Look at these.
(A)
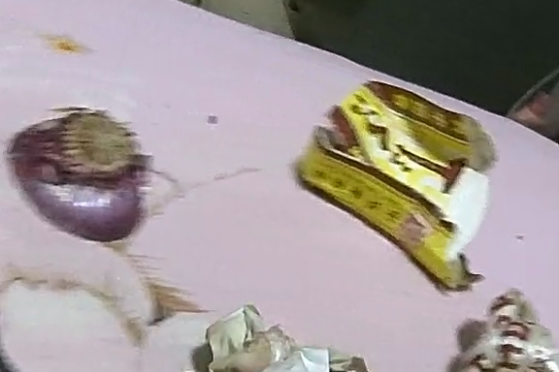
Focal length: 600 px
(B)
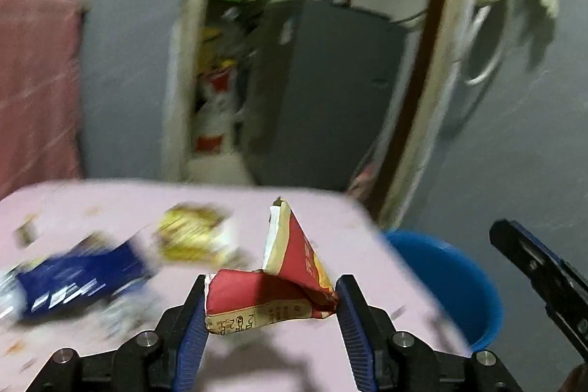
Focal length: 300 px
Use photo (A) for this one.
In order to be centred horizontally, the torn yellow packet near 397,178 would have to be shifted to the left.
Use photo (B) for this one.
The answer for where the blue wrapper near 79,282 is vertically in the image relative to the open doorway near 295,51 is down.
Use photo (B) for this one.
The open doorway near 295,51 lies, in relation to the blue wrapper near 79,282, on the right side of it in the image.
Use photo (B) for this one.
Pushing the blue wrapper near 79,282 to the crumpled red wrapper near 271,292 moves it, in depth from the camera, closer
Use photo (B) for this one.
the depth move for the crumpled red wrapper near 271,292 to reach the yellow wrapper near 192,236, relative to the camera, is farther
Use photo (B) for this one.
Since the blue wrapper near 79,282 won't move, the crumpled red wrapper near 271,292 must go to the left in the image to meet it.
